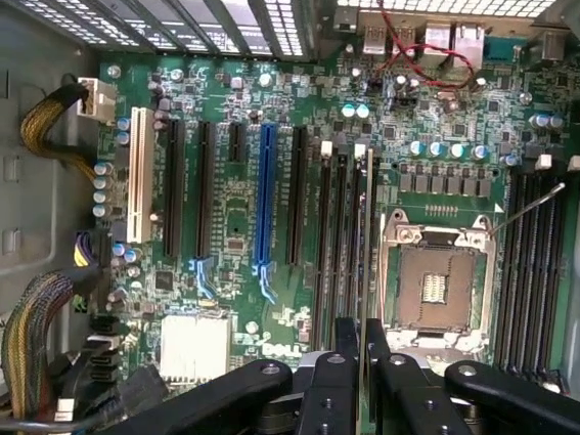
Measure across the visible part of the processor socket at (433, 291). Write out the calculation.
Real span ~ 8.0 cm
Edges: (429, 345), (440, 226)
Span in pixels = sqrt((440 - 429)**2 + (345 - 226)**2) = 120 px
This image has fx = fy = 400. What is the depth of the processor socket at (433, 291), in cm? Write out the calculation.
Distance from the camera = focal length * real span / span in pixels = 400 * 8.0 / 120 = 26.7 cm
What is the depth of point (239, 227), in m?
0.27
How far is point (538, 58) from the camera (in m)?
0.24
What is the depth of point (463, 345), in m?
0.27
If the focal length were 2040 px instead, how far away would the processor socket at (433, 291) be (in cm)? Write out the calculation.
Distance from the camera = focal length * real span / span in pixels = 2040 * 8.0 / 120 = 136.0 cm
